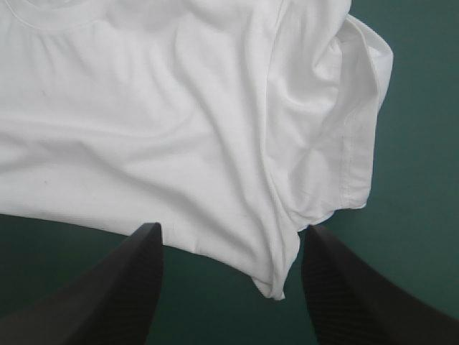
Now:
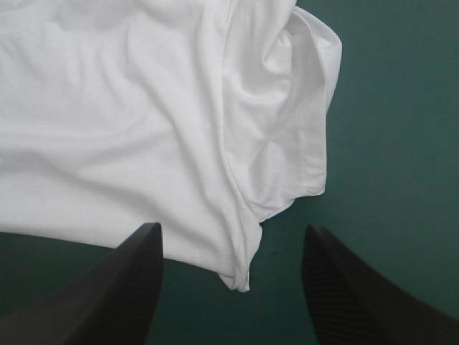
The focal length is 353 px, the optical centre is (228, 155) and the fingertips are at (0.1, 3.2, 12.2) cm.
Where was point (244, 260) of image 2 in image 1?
[282, 269]
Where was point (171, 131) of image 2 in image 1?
[213, 133]
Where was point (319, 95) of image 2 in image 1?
[370, 105]
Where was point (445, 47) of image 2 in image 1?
out of view
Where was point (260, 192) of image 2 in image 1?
[300, 200]
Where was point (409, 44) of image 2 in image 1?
out of view
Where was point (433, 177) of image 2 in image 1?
out of view
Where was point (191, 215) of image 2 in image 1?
[230, 217]
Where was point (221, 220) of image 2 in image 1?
[260, 225]
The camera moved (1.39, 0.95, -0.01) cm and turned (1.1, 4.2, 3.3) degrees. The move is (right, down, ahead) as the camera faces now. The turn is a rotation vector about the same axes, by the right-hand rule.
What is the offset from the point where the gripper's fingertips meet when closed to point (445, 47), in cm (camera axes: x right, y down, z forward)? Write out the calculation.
Same point in image 1: out of view, so can't triangulate
Depth ≈ 28.7 cm
Right of the camera ≈ 17.4 cm
Down from the camera ≈ -8.7 cm
Offset = (right, down, depth) - fingertips = (17.4, -8.7, 28.7) - (0.1, 3.2, 12.2) = (17.3, -11.9, 16.5) cm
Between the fingers? no
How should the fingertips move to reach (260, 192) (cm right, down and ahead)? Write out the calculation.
Same point in image 1: (300, 200)
Lens distortion: small
Corrected for the turn = (300, 200) rotated by (-1.1, -4.2, -3.3) degrees = (276, 203)
Disparity in x = 276 - 260 = 16 px
Pixels from centre = 276 - 228 = 48 px
Depth = (focal length * move right - pixels from centre * move ahead) / disparity = (353 * 1.39 - 48 * (-0.01)) / 16 = (490.67 - (-0.48)) / 16 = 491.15 / 16 = 30.7 cm
Right of the camera = (x - centre x) * depth / focal length = (260 - 228) * 30.7 / 353 = 2.8 cm
Down from the camera = (y - centre y) * depth / focal length = (192 - 155) * 30.7 / 353 = 3.2 cm
Offset = (right, down, depth) - fingertips = (2.8, 3.2, 30.7) - (0.1, 3.2, 12.2) = (2.7, 0.0, 18.5) cm
Between the fingers? no
